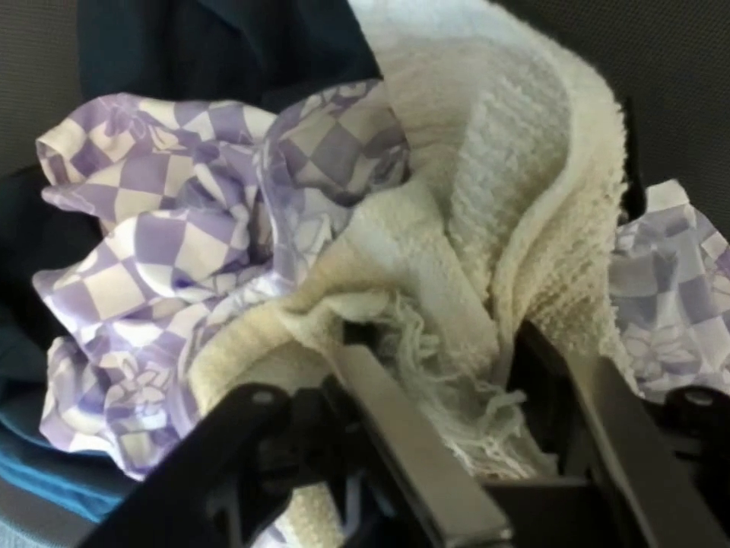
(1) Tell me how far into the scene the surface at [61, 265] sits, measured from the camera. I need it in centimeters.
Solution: I'd say 20.7 centimeters.
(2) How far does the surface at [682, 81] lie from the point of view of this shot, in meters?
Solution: Approximately 0.218 meters.
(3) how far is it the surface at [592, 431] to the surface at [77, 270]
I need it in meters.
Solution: About 0.156 meters.
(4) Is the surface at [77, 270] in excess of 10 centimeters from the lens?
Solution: yes
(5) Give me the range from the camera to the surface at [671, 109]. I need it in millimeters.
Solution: It's about 223 millimeters away.
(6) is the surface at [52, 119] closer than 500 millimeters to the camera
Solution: yes
